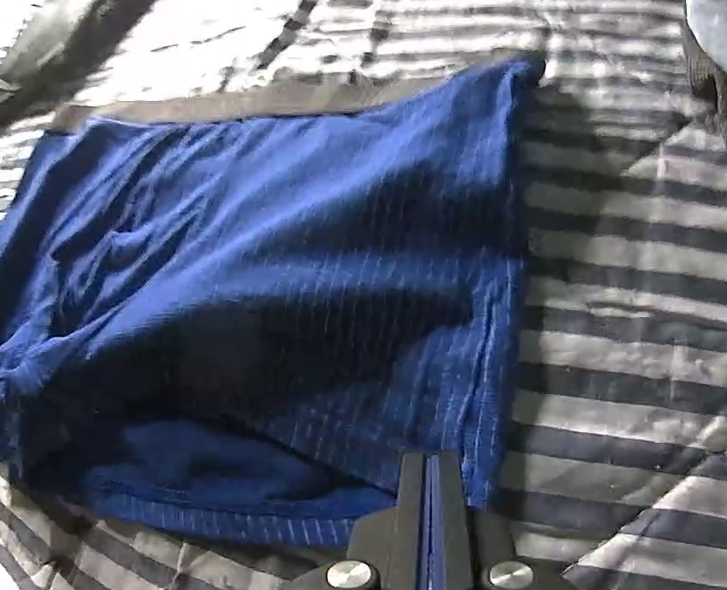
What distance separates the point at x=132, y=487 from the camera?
198 mm
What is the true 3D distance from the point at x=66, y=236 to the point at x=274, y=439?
201 mm
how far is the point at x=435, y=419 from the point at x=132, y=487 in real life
129 mm
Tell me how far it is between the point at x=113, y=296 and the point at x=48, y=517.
113 mm
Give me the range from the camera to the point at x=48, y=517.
212 mm
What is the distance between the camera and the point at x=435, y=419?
168 mm
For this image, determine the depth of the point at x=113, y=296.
246 mm
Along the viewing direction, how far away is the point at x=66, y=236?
289 mm
